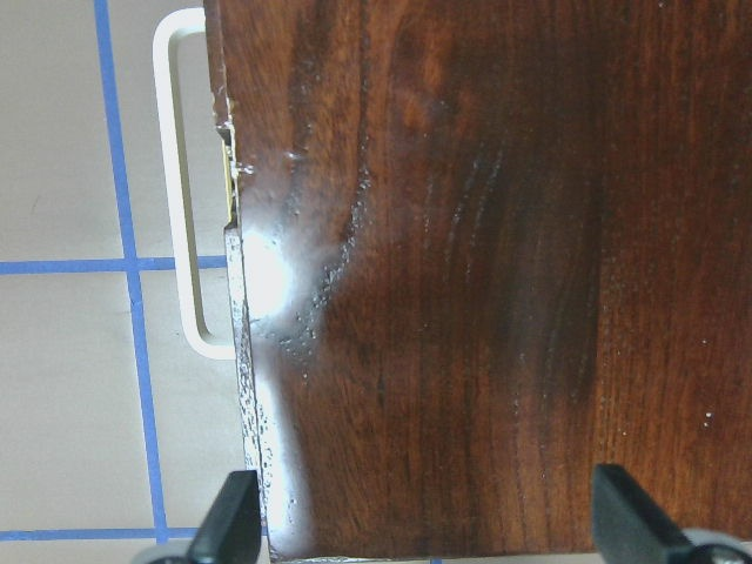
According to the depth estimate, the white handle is twenty-five centimetres from the camera.
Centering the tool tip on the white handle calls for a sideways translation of ten centimetres to the left.
